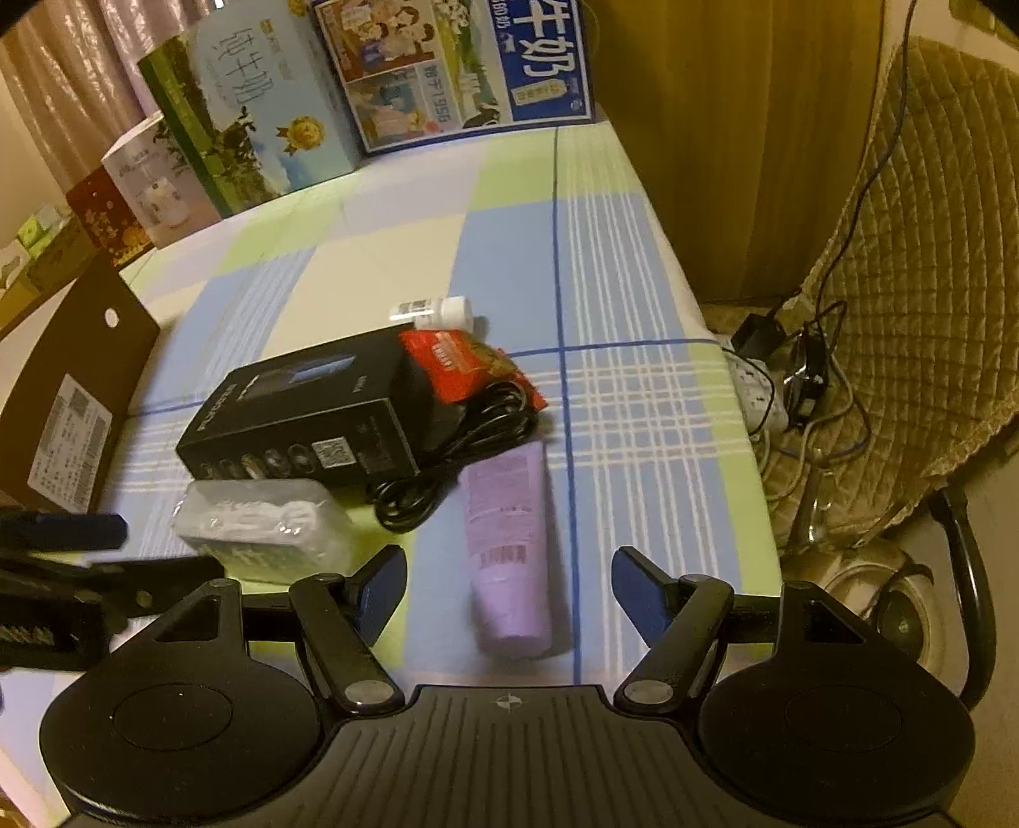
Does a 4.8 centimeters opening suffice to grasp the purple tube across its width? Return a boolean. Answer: True
